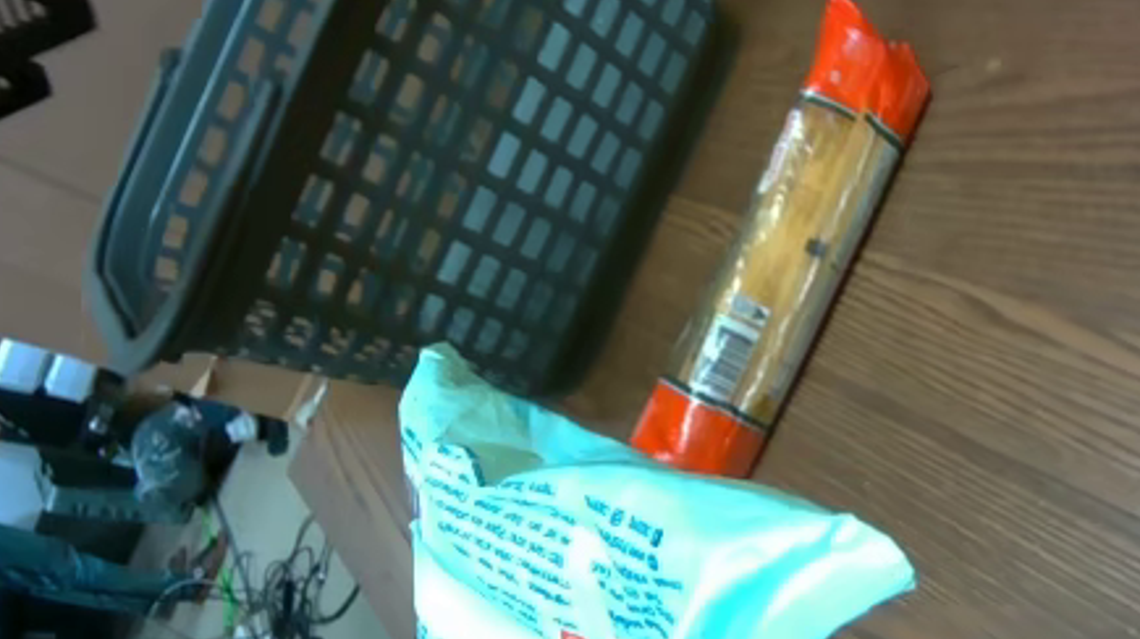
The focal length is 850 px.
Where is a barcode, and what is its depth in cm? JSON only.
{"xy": [724, 354], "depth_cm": 47.0}
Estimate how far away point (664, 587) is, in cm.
9.2
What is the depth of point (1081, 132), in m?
0.428
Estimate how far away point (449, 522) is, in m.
0.126
